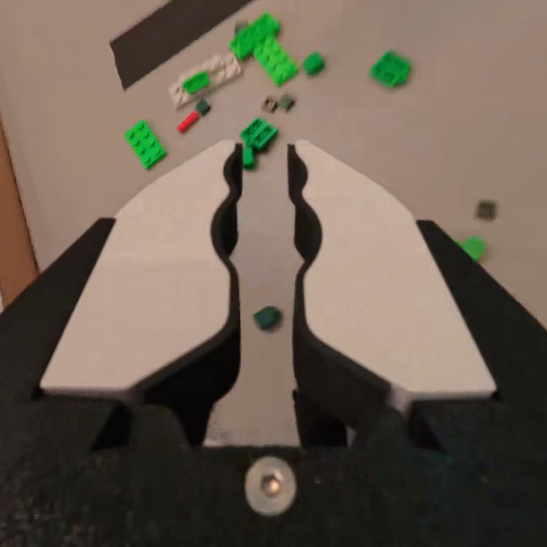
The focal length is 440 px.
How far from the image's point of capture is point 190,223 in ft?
0.306

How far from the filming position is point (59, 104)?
0.966 feet

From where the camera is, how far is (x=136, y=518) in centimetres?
5.3

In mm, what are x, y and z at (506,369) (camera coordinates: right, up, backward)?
(35, -13, -72)

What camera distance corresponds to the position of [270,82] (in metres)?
0.246

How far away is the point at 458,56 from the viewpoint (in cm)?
21.5

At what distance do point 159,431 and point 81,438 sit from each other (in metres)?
0.010

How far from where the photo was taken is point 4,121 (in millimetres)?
308

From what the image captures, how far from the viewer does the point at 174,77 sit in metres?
0.268

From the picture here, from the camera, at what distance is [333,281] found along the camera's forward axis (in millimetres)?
83

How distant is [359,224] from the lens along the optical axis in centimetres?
9.5

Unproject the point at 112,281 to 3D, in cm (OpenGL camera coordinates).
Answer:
(-2.9, 0.0, -8.2)

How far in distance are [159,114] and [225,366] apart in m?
0.234

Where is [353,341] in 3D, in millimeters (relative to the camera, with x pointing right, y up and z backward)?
(13, -9, -74)
